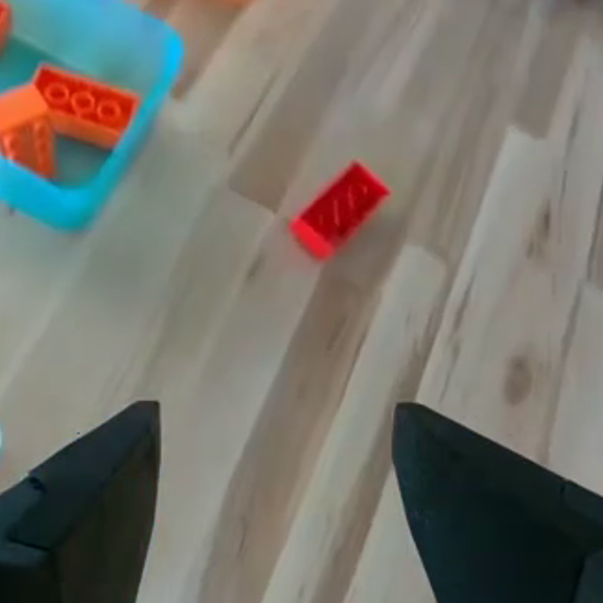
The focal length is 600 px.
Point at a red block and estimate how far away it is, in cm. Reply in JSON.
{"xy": [325, 227], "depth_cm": 38.5}
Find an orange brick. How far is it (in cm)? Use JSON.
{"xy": [93, 108], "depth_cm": 37.0}
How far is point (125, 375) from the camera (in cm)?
35.0
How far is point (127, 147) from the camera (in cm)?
33.7
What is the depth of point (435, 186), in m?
0.439
